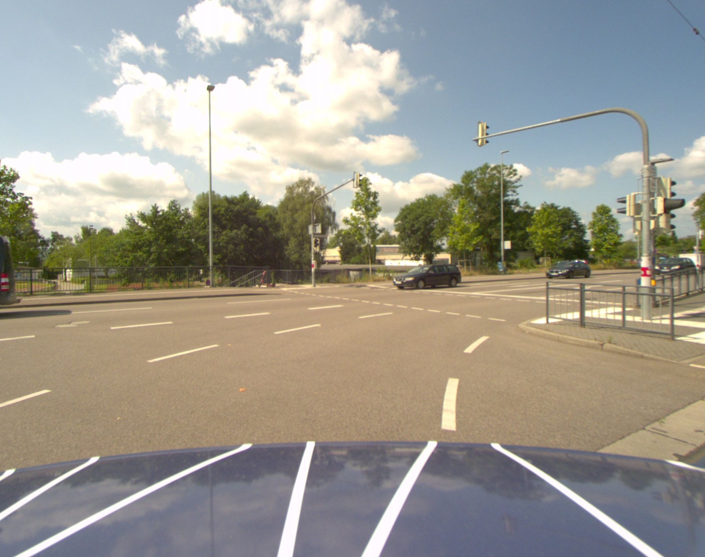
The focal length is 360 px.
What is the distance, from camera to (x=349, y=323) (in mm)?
10165

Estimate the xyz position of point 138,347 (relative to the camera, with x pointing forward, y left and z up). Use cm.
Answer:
(708, 446, -143)

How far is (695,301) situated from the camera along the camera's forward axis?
13.9m

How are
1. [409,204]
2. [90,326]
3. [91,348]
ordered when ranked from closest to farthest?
[91,348], [90,326], [409,204]

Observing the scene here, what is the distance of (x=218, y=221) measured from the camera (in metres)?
47.7

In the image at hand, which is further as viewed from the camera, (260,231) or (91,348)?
(260,231)

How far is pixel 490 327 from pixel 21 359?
10204mm

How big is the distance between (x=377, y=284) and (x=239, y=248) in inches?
1191

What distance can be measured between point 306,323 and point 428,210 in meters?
56.6

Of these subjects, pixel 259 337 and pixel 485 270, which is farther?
pixel 485 270

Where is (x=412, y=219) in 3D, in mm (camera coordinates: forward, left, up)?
(63868, -10007, 10278)

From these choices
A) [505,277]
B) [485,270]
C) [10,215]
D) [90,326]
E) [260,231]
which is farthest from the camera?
[260,231]

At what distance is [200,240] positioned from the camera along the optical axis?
1982 inches

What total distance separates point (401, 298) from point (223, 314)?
826 centimetres

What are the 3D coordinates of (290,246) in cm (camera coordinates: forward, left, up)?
(5336, 952, 492)

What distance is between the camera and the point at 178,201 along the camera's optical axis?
46.4 meters

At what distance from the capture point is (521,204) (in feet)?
203

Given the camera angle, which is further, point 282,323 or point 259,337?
point 282,323

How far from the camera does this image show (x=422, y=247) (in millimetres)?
64074

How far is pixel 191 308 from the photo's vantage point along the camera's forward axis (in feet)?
44.4

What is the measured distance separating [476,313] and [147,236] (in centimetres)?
4034

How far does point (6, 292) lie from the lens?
10.1 m

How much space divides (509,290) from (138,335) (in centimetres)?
1882
